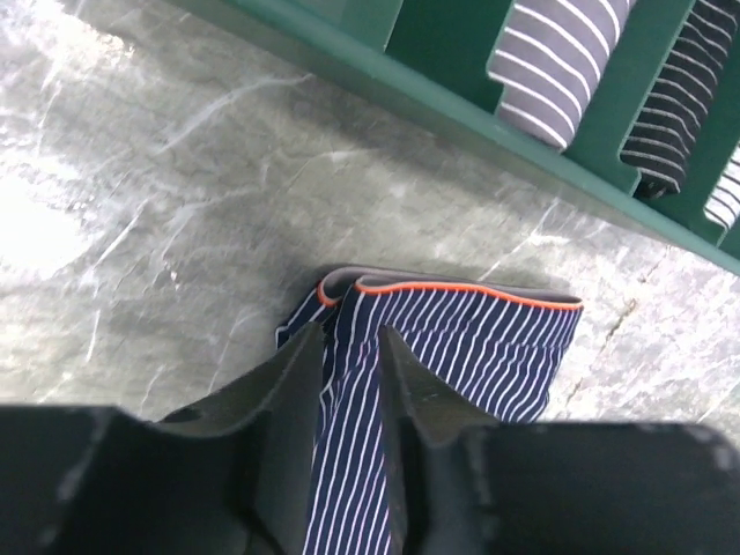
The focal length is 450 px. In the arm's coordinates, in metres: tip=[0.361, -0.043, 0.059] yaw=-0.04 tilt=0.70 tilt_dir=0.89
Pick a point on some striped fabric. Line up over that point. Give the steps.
Striped fabric: at (494, 341)
Going straight down, the gripper lands at: (309, 293)
Offset right in the picture ≈ 0.094 m
Offset up in the picture ≈ -0.037 m
Picture right, in the arm's axes = (cos(yaw), sin(yaw)) = (cos(-0.04), sin(-0.04)) = (0.999, -0.040)
Picture up, in the arm's axes = (-sin(yaw), cos(yaw)) = (0.040, 0.999)
Move = offset right × picture right + offset up × picture up = 0.094 × (0.999, -0.040) + (-0.037) × (0.040, 0.999) = (0.092, -0.041) m
Goal = tip + move = (0.361, -0.043) + (0.092, -0.041) = (0.453, -0.084) m
Length of the move = √(0.092² + (-0.041)²) = 0.101 m
Already lined up (within 0.02 m)? 0.101 ≥ 0.02, so no
